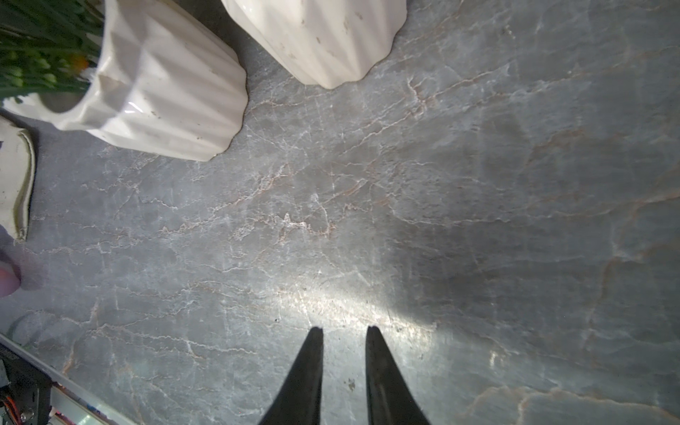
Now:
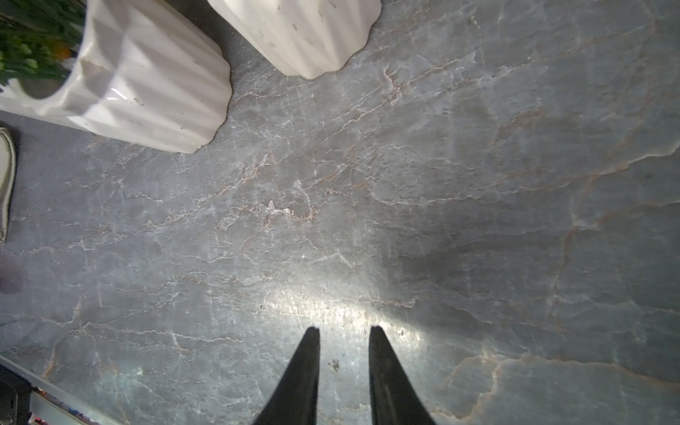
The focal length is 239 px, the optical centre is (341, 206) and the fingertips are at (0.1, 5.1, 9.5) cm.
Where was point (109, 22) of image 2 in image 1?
[127, 35]
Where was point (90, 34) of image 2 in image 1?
[109, 48]
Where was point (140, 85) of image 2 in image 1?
[157, 98]
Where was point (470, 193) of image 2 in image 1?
[500, 216]
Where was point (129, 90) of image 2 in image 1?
[146, 104]
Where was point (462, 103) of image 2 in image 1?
[493, 119]
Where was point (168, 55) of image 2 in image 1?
[185, 66]
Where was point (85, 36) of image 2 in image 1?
[104, 51]
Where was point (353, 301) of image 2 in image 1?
[371, 321]
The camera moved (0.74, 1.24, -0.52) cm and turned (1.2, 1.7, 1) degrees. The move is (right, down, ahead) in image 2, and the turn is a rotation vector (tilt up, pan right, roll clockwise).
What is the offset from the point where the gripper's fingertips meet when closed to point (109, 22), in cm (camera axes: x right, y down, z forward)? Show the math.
Match in image 1: (127, 35)
Lens distortion: small
Without the rotation = (127, 35) rotated by (-1.2, -1.7, -1) degrees = (114, 42)
Parallax in y = 42 - 22 = 20 px
Pixels from centre = 42 - 206 = -164 px
Depth = (focal length * move down - pixels from centre * move ahead) / parallax = (239 * 1.24 - (-164) * (-0.52)) / 20 = (296.36 - 85.28) / 20 = 211.08 / 20 = 10.6 cm
Right of the camera: about -10.4 cm
Down from the camera: about -7.6 cm
From the fingertips = (right, down, depth) - fingertips = (-10.4, -7.6, 10.6) - (0.1, 5.1, 9.5) = (-10.5, -12.7, 1.1) cm
Is that point where the fingertips would close? no
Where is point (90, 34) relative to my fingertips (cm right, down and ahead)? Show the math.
Match in image 1: (109, 48)
Lens distortion: small
Without the rotation = (109, 48) rotated by (-1.2, -1.7, -1) degrees = (95, 55)
Parallax in y = 55 - 34 = 21 px
Pixels from centre = 55 - 206 = -151 px
Depth = (focal length * move down - pixels from centre * move ahead) / parallax = (239 * 1.24 - (-151) * (-0.52)) / 21 = (296.36 - 78.52) / 21 = 217.84 / 21 = 10.4 cm
Right of the camera: about -11.0 cm
Down from the camera: about -7.0 cm
From the fingertips = (right, down, depth) - fingertips = (-11.0, -7.0, 10.4) - (0.1, 5.1, 9.5) = (-11.1, -12.1, 0.9) cm
Is that point where the fingertips would close? no
